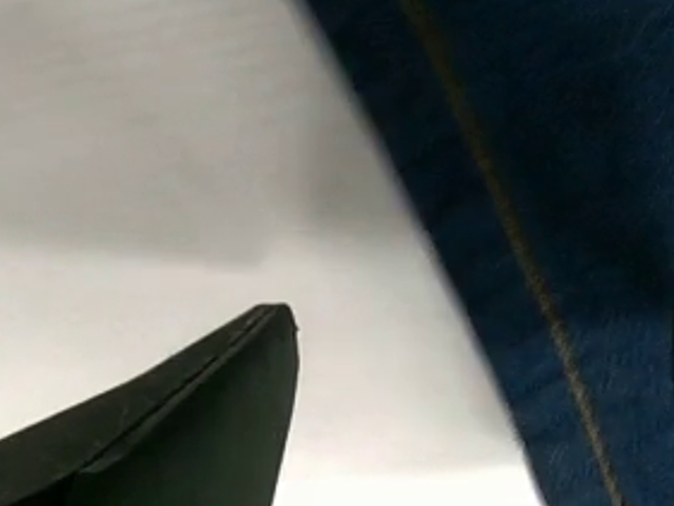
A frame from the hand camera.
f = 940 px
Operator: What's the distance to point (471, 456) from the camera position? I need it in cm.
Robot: Around 19.6 cm
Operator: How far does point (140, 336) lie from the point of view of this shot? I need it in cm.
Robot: Around 18.9 cm
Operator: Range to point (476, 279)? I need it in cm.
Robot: Around 15.2 cm
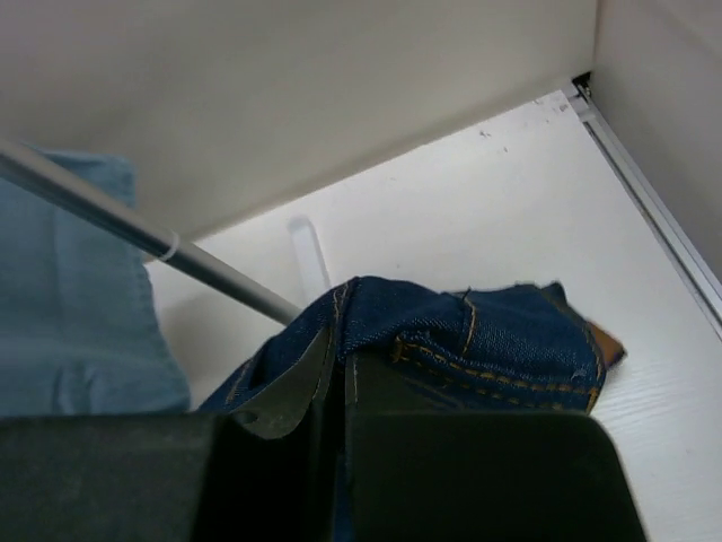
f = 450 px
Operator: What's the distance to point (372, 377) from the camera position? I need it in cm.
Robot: Around 9.5 cm
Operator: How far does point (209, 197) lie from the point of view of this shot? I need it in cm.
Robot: Around 66.4 cm
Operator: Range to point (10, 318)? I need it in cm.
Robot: Around 29.1 cm
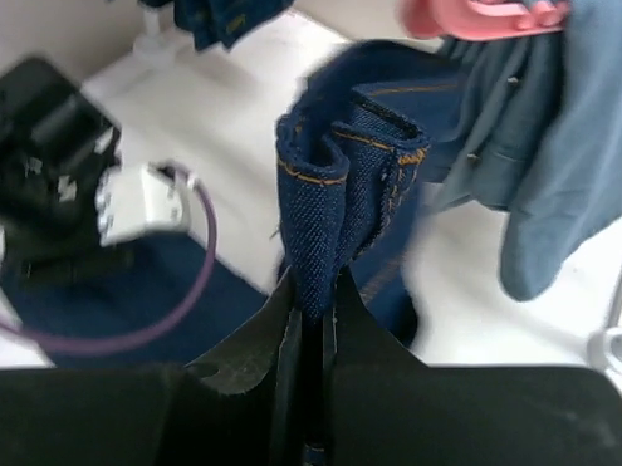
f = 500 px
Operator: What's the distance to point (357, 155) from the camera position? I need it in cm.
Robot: Around 11.2 cm
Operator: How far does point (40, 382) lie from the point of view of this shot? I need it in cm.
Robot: Around 3.5 cm
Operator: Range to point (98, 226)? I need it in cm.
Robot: Around 42.5 cm
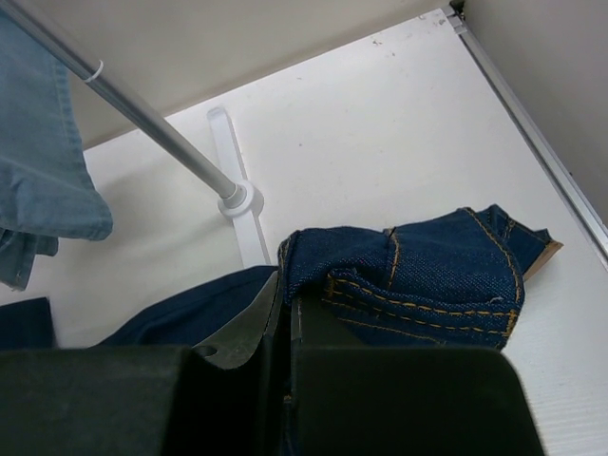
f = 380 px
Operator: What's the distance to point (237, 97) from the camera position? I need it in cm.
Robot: Around 63.0 cm
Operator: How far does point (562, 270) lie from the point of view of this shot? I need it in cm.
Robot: Around 36.9 cm
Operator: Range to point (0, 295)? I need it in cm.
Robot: Around 59.7 cm
